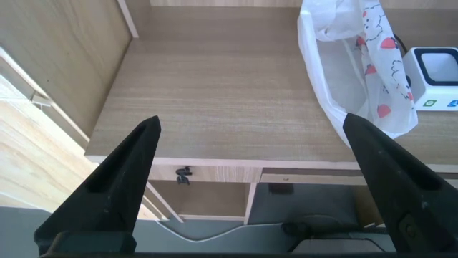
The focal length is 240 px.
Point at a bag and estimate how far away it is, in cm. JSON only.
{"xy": [358, 72], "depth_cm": 52.9}
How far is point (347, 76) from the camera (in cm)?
52.4
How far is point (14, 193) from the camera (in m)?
0.78
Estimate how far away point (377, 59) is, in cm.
43.4
